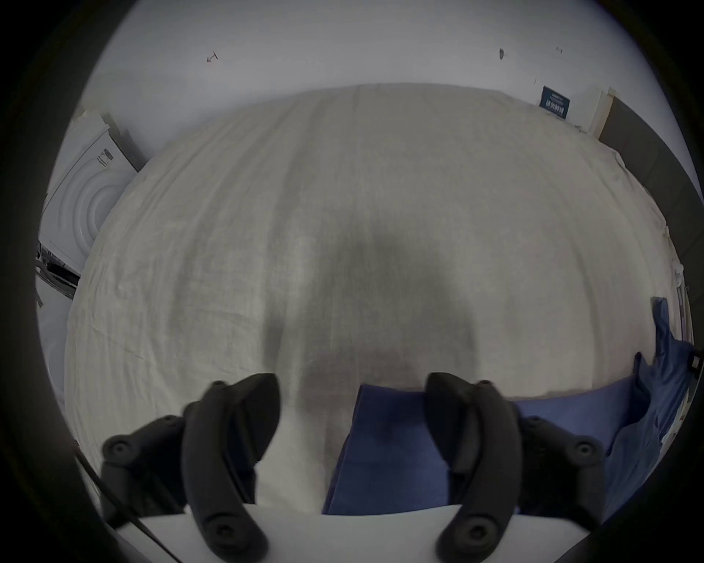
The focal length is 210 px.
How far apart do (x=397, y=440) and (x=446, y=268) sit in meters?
0.112

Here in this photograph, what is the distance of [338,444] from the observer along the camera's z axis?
0.313 ft

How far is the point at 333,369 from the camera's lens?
11.5cm

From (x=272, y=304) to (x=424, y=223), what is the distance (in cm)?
12.8

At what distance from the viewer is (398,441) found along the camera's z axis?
0.289 feet

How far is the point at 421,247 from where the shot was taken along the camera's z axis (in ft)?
0.471

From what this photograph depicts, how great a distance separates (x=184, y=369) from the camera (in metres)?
0.121

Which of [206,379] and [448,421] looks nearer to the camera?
[448,421]

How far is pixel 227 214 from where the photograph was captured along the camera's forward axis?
0.614 ft

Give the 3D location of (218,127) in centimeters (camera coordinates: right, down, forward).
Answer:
(-38.3, -44.1, 40.0)

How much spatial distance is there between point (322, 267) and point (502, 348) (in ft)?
0.439

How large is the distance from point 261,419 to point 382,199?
0.584 ft

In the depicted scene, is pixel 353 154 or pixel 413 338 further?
pixel 353 154

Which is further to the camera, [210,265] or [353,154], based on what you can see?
[353,154]

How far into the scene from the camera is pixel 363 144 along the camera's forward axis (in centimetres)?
21.6

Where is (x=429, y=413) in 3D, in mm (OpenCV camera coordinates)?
(40, 68, 90)

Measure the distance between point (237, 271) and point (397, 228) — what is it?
0.131 meters

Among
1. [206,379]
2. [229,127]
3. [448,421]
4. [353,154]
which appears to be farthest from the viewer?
[229,127]

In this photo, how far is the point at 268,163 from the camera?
0.222m

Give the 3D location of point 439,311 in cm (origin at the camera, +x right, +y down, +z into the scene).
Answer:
(5.4, 1.8, 12.3)

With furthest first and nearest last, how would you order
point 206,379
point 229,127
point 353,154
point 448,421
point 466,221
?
point 229,127, point 353,154, point 466,221, point 206,379, point 448,421

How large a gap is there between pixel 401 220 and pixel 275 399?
0.153 metres

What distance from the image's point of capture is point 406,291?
130 mm
